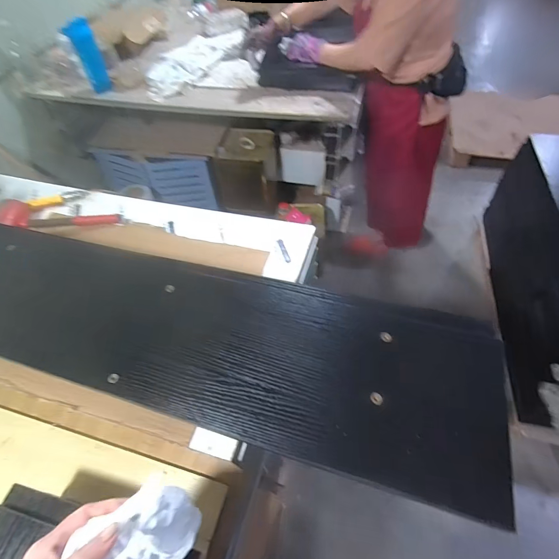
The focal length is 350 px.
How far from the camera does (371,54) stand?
1.159 meters

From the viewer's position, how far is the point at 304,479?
126.1cm

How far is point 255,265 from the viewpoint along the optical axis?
78.7 centimetres

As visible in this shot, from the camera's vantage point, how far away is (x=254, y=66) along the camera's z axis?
1247 millimetres

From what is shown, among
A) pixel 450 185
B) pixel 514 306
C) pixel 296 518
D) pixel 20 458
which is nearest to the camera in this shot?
pixel 20 458

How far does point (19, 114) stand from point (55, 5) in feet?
1.619

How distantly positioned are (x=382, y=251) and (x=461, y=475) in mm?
1440

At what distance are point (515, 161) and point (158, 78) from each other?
158.0 cm

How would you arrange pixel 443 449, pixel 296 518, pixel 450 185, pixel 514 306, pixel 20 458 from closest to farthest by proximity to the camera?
pixel 443 449
pixel 20 458
pixel 296 518
pixel 514 306
pixel 450 185

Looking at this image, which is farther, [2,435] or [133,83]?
[133,83]

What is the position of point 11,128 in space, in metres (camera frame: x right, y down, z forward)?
(-1.096, -0.616, 1.414)

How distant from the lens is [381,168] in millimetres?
1533

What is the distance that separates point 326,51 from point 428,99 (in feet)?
1.287

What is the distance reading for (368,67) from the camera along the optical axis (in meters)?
1.199

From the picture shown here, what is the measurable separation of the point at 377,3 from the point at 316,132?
0.704m

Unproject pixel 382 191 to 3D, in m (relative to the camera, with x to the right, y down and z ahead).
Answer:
(0.479, -0.407, 1.604)

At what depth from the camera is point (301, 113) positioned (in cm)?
117.6

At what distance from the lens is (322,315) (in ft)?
1.618

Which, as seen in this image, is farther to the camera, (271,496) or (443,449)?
(271,496)

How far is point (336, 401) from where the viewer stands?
0.431 m

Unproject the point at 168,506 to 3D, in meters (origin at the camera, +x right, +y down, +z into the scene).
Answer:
(-0.119, 0.244, 0.373)

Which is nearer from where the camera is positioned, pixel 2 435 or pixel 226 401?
pixel 226 401

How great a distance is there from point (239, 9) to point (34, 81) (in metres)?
0.996
